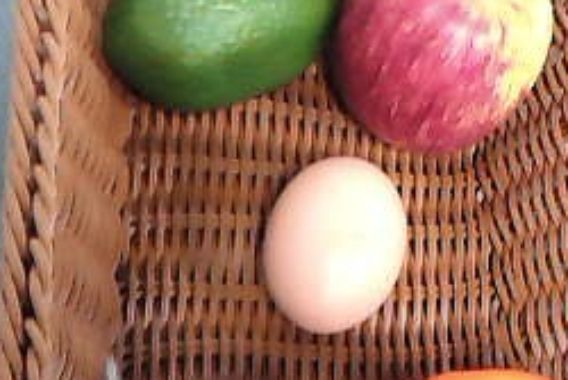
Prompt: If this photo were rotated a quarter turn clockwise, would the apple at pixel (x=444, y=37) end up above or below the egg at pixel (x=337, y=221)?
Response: below

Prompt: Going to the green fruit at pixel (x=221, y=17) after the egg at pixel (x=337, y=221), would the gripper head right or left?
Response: left

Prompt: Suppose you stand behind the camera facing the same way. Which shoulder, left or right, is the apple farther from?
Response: left

